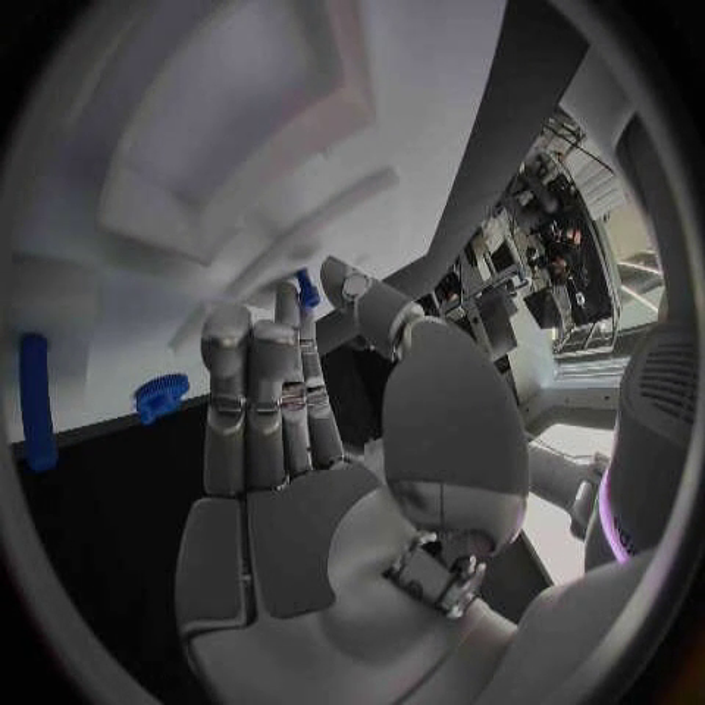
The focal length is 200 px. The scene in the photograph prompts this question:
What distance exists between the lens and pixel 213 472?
0.068 m

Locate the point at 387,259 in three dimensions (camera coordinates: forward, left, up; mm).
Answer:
(190, -40, 75)

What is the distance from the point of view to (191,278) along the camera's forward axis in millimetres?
79

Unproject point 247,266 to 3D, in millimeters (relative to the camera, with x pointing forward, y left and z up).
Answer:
(100, 56, 39)

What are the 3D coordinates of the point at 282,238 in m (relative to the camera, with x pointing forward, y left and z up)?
(0.095, 0.034, 0.048)

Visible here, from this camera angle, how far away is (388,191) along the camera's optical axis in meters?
0.097

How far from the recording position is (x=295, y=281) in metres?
0.136

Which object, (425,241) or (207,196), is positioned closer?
(207,196)

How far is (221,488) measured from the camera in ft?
0.220

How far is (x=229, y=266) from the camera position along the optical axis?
9.1cm

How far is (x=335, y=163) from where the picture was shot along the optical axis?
68 mm

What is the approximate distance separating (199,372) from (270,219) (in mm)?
189

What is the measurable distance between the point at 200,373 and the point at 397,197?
24.8cm

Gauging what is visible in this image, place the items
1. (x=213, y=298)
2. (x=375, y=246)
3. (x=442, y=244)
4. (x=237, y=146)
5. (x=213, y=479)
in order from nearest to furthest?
(x=237, y=146) → (x=213, y=479) → (x=213, y=298) → (x=375, y=246) → (x=442, y=244)

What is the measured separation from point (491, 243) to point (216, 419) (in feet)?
5.183

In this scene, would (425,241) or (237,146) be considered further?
(425,241)

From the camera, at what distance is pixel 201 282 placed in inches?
3.40

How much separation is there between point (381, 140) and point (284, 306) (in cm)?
8.7

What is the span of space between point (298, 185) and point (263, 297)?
7.8 centimetres

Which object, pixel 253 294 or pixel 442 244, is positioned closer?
pixel 253 294

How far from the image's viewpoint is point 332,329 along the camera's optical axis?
0.404 meters

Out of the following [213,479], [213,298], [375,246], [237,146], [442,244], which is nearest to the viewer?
[237,146]

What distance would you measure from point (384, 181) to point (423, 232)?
10.2 centimetres
